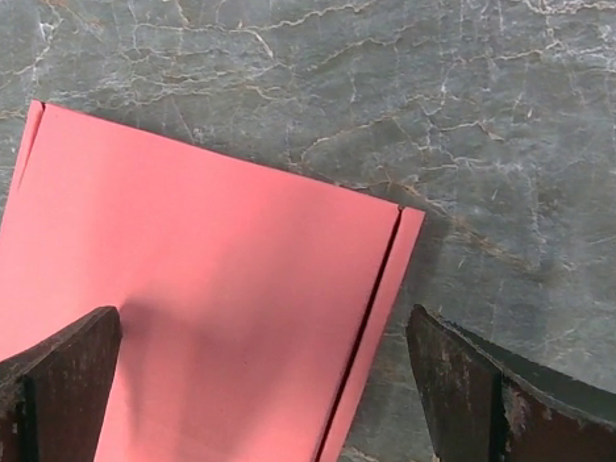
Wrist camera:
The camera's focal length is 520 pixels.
Prompt: what is distance of the point at (556, 24) to the camera
Round it.
Response: 16 centimeters

Prompt: Which has more distance from the camera: the point at (615, 327) or the point at (136, 86)?
Response: The point at (136, 86)

Prompt: Taking depth into account, what's the distance between the point at (471, 315) and the point at (394, 278)? Round it.
Response: 4 centimeters

Prompt: How far into the scene is the point at (124, 369), counting from the camera? Round it.
Response: 15 centimeters

Prompt: distance from camera to the point at (394, 278)? Round it.
Response: 14 centimeters

Prompt: Along the viewing direction, how far away is the point at (471, 315)? Round it.
Response: 16 centimeters

Prompt: Range to the point at (26, 253)? Round it.
Response: 16 centimeters

Prompt: Estimate the distance that separates the point at (615, 327) and the point at (556, 24). Round it.
Response: 9 centimeters

